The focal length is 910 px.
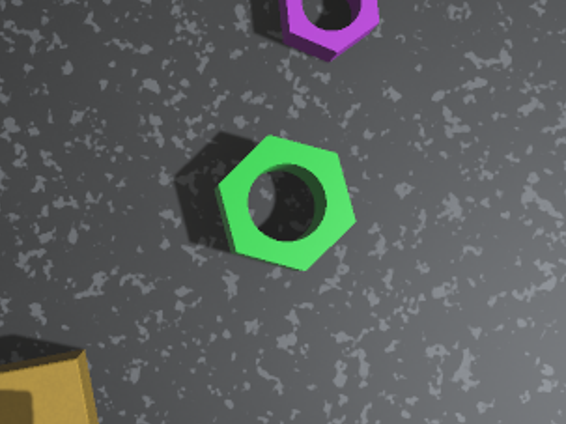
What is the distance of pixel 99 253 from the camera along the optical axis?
0.201 m

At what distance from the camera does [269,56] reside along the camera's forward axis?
0.686 ft

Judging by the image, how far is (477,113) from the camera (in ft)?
0.705

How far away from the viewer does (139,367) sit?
201mm

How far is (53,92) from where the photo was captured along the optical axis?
0.202 metres

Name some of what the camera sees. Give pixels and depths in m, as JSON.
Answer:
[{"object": "nut", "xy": [318, 182], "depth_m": 0.197}]
